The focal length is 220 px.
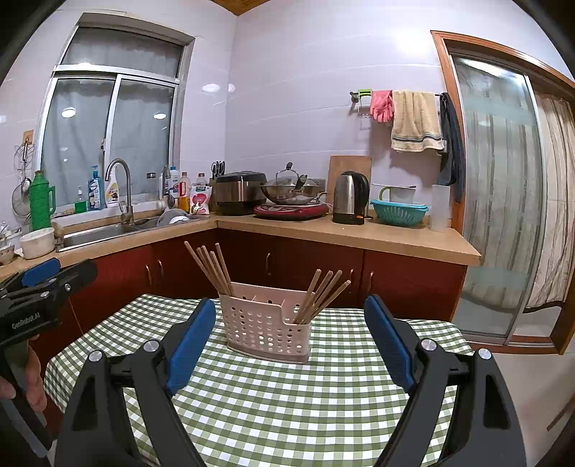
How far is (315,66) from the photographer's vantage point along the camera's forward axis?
114.9 centimetres

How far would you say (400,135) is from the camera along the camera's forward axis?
3.173 feet

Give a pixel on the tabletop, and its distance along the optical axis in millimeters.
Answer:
(288, 406), 300 millimeters

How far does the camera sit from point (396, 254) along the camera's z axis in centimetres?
66.2

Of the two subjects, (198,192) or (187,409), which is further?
(198,192)

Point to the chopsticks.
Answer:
(210,268)

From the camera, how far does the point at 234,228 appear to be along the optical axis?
1.006 meters

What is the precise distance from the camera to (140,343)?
1.339ft

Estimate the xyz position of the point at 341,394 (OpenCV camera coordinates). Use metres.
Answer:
(0.095, 0.274, 0.322)

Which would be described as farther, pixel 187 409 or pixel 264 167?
pixel 264 167

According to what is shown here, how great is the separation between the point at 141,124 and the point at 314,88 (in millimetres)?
1265

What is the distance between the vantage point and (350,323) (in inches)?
21.48

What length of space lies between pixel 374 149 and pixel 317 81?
0.624 m

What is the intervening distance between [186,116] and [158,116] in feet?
0.850

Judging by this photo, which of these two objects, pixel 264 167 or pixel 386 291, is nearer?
pixel 386 291

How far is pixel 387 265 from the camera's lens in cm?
68.6

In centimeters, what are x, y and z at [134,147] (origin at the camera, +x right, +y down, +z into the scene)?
(-110.5, -67.8, 118.2)

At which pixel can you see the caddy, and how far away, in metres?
(268,325), 0.392 metres

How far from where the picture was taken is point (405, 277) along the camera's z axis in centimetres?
65.7

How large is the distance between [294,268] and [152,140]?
56.02 inches
